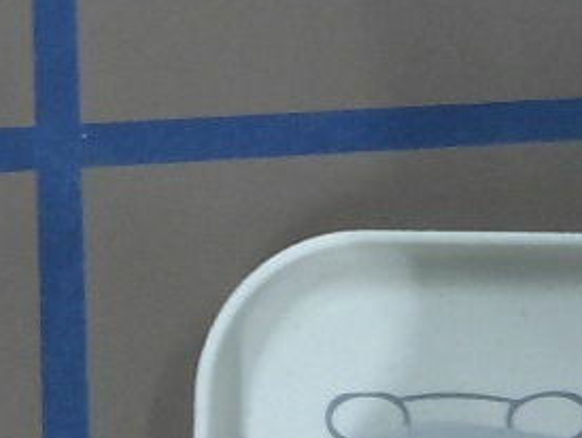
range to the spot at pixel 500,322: 22.7 centimeters
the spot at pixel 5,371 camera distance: 21.9 centimeters
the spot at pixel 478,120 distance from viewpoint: 23.3 centimeters
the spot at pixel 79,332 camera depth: 22.1 centimeters
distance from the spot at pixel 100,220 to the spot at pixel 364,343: 6.5 centimeters
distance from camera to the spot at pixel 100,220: 22.2 centimeters
